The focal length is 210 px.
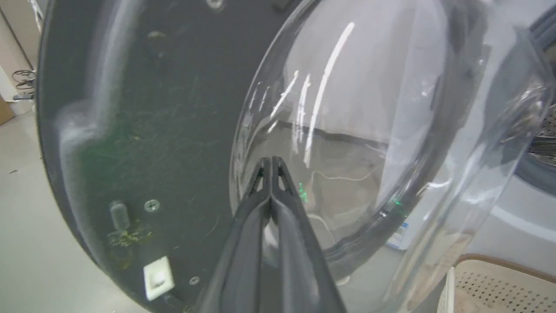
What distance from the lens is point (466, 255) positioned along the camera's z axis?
0.44m

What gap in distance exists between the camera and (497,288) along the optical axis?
1.314 ft

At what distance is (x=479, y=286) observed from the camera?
0.41 metres

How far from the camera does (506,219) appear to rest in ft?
1.22
